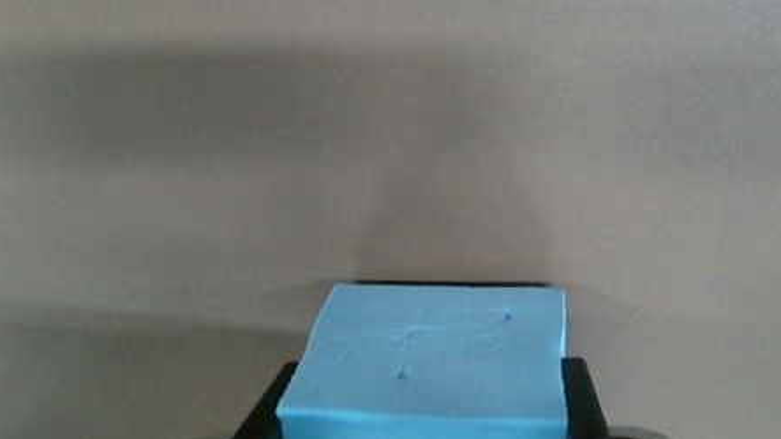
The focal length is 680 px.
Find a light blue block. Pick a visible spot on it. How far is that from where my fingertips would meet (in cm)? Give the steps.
Where the fingertips would meet: pixel (433, 390), depth ≈ 16.4 cm
Light blue block: pixel (425, 416), depth ≈ 12.3 cm
Ahead = object depth − fingertip depth = 12.3 − 16.4 = -4.1 cm
Right of the fingertips ≈ 0.1 cm
Down from the fingertips ≈ -1.0 cm
Total distance = √(ahead² + right² + down²) = √((-4.1)² + 0.1² + (-1.0)²) = 4.2 cm
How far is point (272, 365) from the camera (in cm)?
19.7
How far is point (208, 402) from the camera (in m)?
0.201
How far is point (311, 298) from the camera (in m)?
0.192
